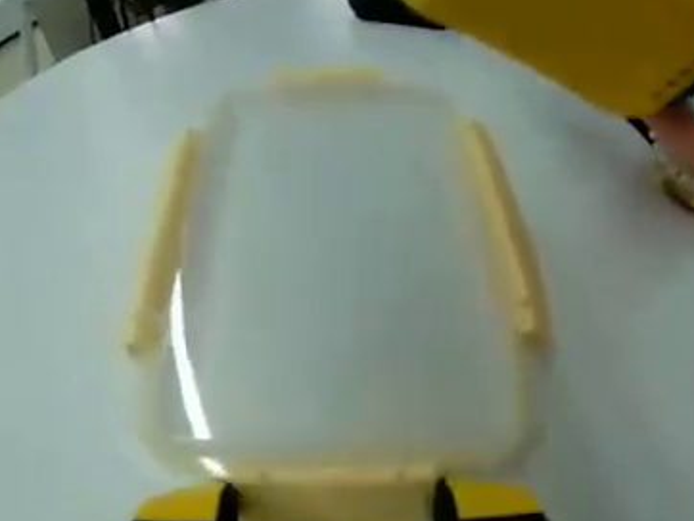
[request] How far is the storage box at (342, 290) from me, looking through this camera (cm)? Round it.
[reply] 15 cm
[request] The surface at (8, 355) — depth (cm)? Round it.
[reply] 13 cm
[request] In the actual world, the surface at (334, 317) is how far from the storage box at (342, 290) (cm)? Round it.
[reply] 1 cm
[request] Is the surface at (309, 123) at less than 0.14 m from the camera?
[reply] no
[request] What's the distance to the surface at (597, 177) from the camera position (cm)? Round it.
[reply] 19 cm
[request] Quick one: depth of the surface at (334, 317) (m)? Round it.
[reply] 0.14 m
